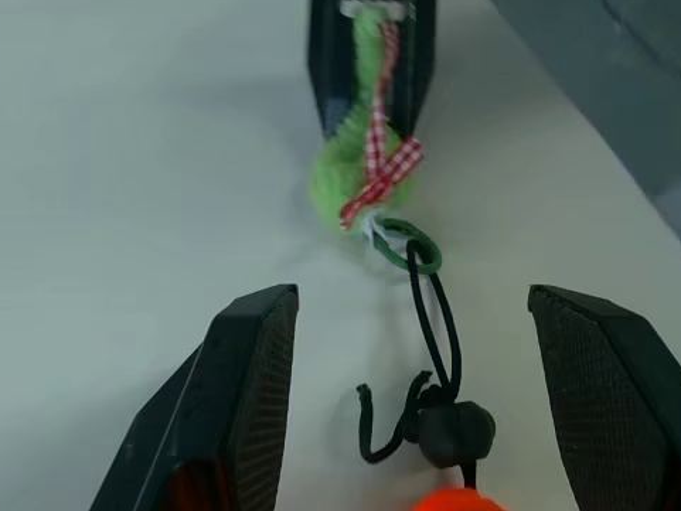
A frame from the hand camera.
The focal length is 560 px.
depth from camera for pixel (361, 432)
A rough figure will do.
approximately 14 centimetres
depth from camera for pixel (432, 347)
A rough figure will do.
approximately 15 centimetres
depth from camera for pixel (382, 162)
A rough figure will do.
approximately 16 centimetres
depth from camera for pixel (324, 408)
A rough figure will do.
approximately 14 centimetres
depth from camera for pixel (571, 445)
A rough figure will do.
approximately 9 centimetres
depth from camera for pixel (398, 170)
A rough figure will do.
approximately 15 centimetres
